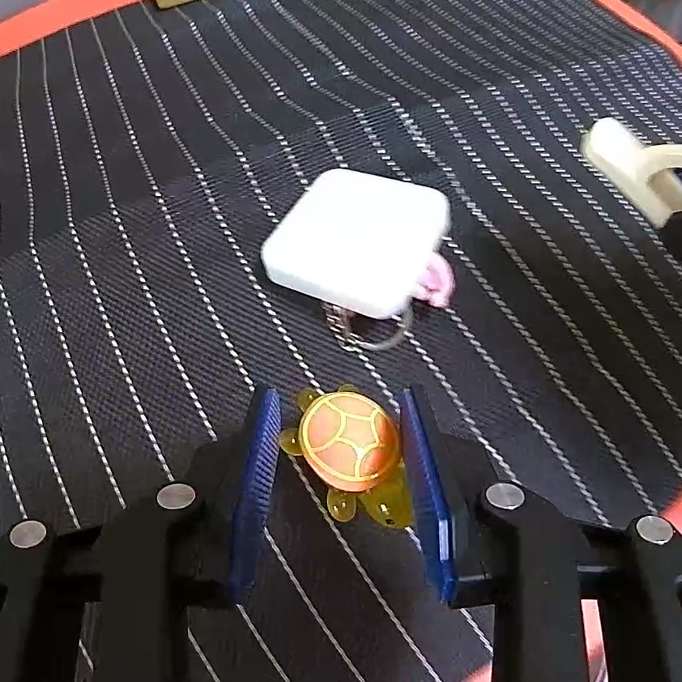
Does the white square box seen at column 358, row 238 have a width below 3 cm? nope
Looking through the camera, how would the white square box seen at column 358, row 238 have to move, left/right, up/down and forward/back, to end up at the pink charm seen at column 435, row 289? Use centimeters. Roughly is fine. 3 cm right, 2 cm down, 0 cm forward
